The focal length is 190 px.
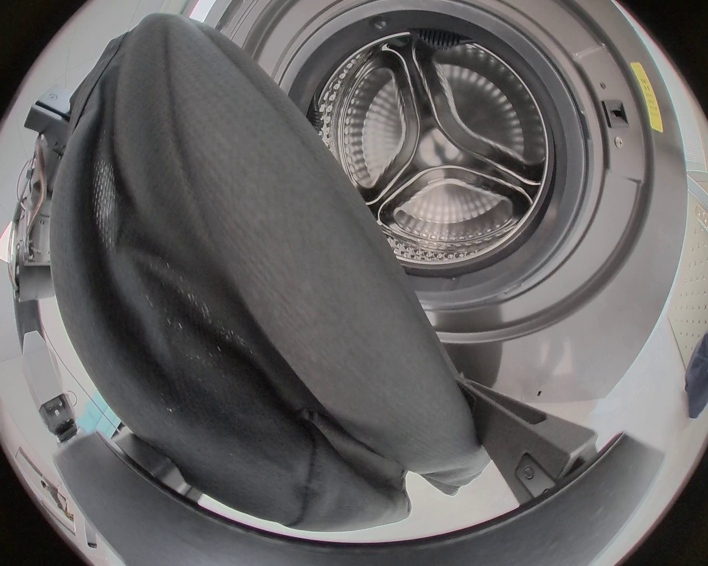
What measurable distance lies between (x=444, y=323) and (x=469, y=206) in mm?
304

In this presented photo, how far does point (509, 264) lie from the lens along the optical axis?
16.4 cm

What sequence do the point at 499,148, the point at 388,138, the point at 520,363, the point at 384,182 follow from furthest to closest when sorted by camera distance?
the point at 384,182
the point at 388,138
the point at 499,148
the point at 520,363

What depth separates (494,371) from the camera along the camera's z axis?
24.0cm

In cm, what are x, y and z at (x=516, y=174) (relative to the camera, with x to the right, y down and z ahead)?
(33.2, -22.0, 28.4)

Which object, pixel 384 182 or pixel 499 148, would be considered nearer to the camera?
pixel 499 148

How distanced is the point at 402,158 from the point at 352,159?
0.14 m

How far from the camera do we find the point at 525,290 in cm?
15.6

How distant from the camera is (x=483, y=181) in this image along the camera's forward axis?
328 millimetres

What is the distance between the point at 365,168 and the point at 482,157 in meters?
0.28

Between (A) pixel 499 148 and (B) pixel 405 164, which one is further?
(B) pixel 405 164

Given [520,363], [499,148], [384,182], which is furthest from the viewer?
[384,182]

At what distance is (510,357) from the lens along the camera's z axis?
21.0 centimetres

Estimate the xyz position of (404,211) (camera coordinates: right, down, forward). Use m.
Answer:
(0.134, -0.186, 0.479)

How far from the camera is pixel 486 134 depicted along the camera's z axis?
0.27m

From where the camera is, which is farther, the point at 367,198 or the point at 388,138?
the point at 367,198

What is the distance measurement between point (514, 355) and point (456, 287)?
13.6 centimetres

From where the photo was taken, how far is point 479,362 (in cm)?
24.4

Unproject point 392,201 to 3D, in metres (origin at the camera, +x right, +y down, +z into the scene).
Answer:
(0.101, -0.211, 0.471)

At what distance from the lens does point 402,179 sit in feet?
1.37

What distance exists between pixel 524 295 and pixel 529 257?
0.158 ft

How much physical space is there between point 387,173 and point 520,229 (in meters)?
0.34

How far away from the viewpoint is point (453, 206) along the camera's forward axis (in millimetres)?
403
